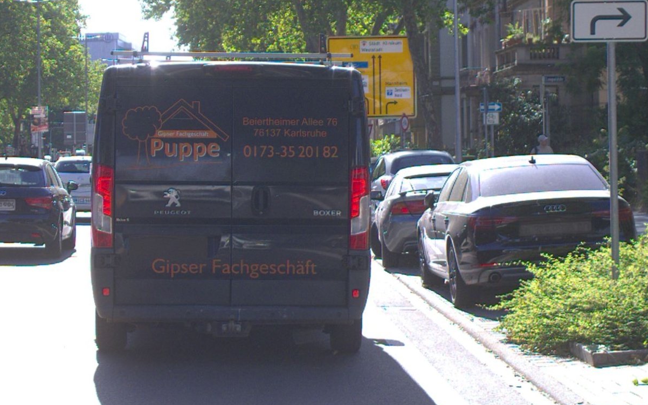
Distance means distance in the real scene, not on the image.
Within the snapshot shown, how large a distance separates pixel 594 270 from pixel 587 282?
22 centimetres

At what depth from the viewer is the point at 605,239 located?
17354mm

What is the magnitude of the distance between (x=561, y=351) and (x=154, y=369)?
119 inches

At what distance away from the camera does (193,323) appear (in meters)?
12.8

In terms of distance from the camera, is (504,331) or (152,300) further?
(504,331)

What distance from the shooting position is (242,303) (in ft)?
42.1

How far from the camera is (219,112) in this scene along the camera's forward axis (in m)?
12.8

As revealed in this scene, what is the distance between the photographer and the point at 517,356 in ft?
45.9

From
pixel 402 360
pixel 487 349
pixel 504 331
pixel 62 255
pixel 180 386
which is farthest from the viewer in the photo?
pixel 62 255

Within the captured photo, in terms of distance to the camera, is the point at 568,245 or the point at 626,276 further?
the point at 568,245

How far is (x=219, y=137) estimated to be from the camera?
1282 centimetres

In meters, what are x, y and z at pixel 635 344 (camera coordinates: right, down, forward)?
(2.18, 0.99, 13.02)

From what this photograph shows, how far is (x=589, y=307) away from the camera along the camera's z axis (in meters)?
14.1

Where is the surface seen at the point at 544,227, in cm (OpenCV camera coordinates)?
(201, 22, 1695)

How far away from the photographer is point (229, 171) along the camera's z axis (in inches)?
504

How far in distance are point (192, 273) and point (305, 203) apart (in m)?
0.92

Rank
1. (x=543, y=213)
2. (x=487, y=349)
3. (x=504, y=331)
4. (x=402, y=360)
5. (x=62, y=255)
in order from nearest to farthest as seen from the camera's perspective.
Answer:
1. (x=402, y=360)
2. (x=487, y=349)
3. (x=504, y=331)
4. (x=543, y=213)
5. (x=62, y=255)

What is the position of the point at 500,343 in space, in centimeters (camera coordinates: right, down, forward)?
(142, 113, 1497)

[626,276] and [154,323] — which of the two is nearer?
[154,323]

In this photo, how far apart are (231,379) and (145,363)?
1085mm

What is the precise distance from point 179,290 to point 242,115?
4.24 ft

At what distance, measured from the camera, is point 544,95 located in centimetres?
6944

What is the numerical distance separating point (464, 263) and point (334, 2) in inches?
1842
